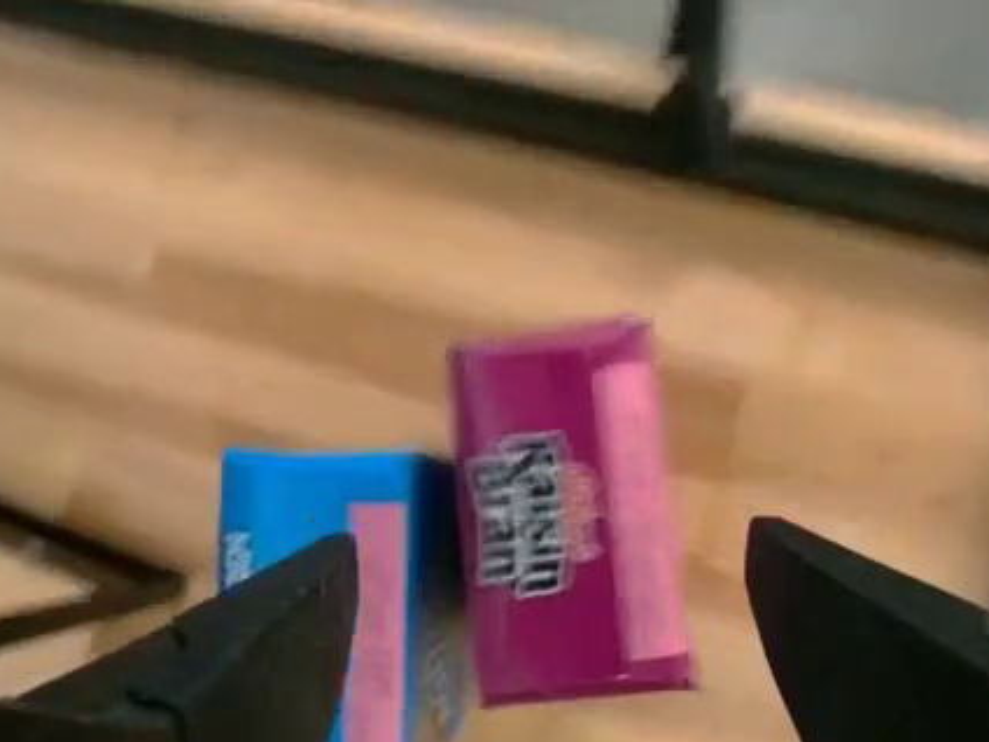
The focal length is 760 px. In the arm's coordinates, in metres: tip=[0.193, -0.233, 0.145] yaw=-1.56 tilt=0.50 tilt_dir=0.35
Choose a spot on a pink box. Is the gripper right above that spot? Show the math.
Pink box: at (567, 507)
Going straight down, the gripper lands at: (566, 542)
Error right in the image ~ 0.001 m
Error up in the image ~ 0.006 m
Image right, in the arm's axes = (cos(yaw), sin(yaw)) = (cos(-1.56), sin(-1.56)) = (0.011, -1.000)
Image up, in the arm's axes = (-sin(yaw), cos(yaw)) = (1.000, 0.011)
Move = error right * image right + error up * image up = 0.001 * (0.011, -1.000) + 0.006 * (1.000, 0.011) = (0.006, -0.001) m
Target = tip + move = (0.193, -0.233) + (0.006, -0.001) = (0.199, -0.234) m
Distance to move = sqrt(0.006**2 + (-0.001)**2) = 0.006 m
Lined up (within 0.02 m)? 0.006 < 0.02, so yes
